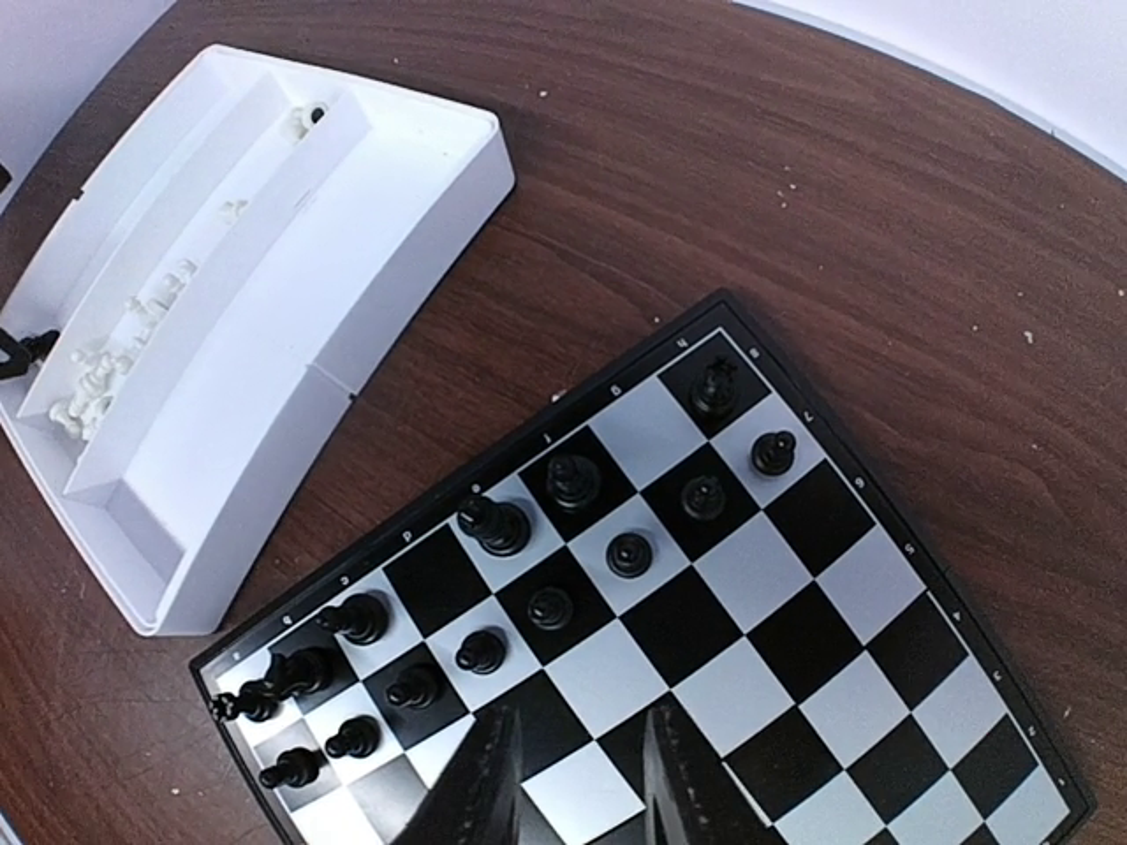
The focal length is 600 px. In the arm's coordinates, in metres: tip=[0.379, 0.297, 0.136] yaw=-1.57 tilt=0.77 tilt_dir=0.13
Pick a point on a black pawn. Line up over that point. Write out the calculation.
Black pawn: at (772, 449)
Going straight down, the gripper lands at: (618, 681)
Error right in the image ≈ 0.055 m
Error up in the image ≈ 0.076 m
Image right, in the arm's axes = (cos(yaw), sin(yaw)) = (cos(-1.57), sin(-1.57)) = (0.001, -1.000)
Image up, in the arm's axes = (-sin(yaw), cos(yaw)) = (1.000, 0.001)
Move = error right × image right + error up × image up = 0.055 × (0.001, -1.000) + 0.076 × (1.000, 0.001) = (0.076, -0.055) m
New position = tip + move = (0.379, 0.297) + (0.076, -0.055) = (0.455, 0.242) m
Length of the move = √(0.076² + (-0.055)²) = 0.094 m
Lined up before the move (within 0.02 m)? 0.094 ≥ 0.02, so no
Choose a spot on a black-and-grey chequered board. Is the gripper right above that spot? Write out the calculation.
Black-and-grey chequered board: at (823, 652)
Going straight down, the gripper lands at: (618, 681)
Error right in the image ≈ 0.072 m
Error up in the image ≈ 0.005 m
Image right, in the arm's axes = (cos(yaw), sin(yaw)) = (cos(-1.57), sin(-1.57)) = (0.001, -1.000)
Image up, in the arm's axes = (-sin(yaw), cos(yaw)) = (1.000, 0.001)
Move = error right × image right + error up × image up = 0.072 × (0.001, -1.000) + 0.005 × (1.000, 0.001) = (0.005, -0.072) m
New position = tip + move = (0.379, 0.297) + (0.005, -0.072) = (0.384, 0.225) m
Length of the move = √(0.005² + (-0.072)²) = 0.072 m
Lined up (within 0.02 m)? 0.072 ≥ 0.02, so no
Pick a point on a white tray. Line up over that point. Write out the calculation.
White tray: at (307, 201)
Going straight down, the gripper lands at: (618, 681)
Error right in the image ≈ -0.158 m
Error up in the image ≈ 0.228 m
Image right, in the arm's axes = (cos(yaw), sin(yaw)) = (cos(-1.57), sin(-1.57)) = (0.001, -1.000)
Image up, in the arm's axes = (-sin(yaw), cos(yaw)) = (1.000, 0.001)
Move = error right × image right + error up × image up = -0.158 × (0.001, -1.000) + 0.228 × (1.000, 0.001) = (0.228, 0.158) m
New position = tip + move = (0.379, 0.297) + (0.228, 0.158) = (0.607, 0.455) m
Length of the move = √(0.228² + 0.158²) = 0.277 m
Lined up before the move (within 0.02 m)? 0.277 ≥ 0.02, so no
